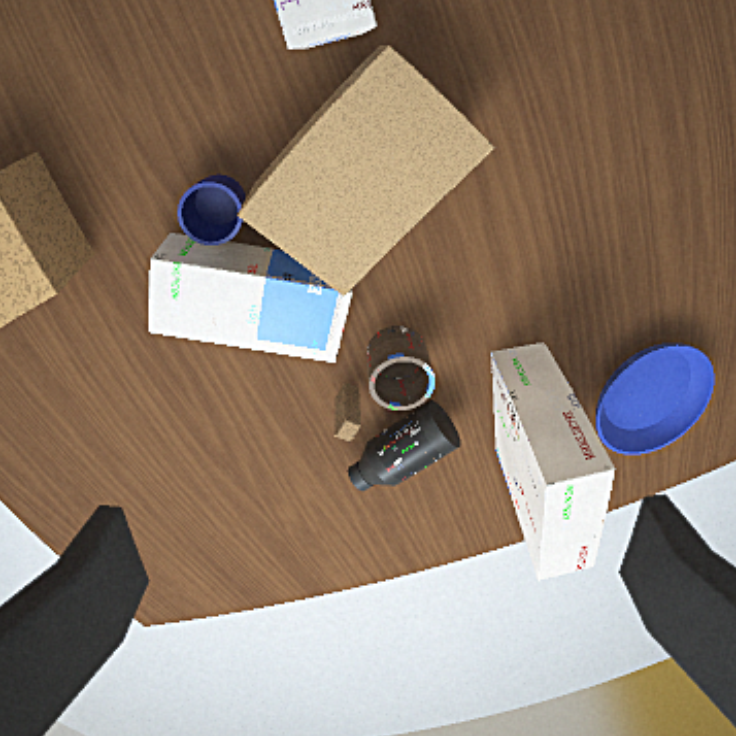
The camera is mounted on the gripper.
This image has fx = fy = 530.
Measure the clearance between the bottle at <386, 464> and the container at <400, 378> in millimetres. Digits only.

27

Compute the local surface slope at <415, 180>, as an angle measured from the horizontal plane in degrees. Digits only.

0

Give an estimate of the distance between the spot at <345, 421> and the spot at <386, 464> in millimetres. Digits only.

74

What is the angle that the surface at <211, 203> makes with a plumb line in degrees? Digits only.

90

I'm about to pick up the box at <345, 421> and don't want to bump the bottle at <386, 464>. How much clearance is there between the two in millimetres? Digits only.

38

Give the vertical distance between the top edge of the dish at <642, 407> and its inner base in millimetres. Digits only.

23

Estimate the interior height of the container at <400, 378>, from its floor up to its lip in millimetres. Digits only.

44

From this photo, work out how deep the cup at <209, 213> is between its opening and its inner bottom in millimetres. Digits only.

32

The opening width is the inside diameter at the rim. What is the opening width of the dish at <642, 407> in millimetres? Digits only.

141

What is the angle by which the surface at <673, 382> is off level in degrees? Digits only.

0

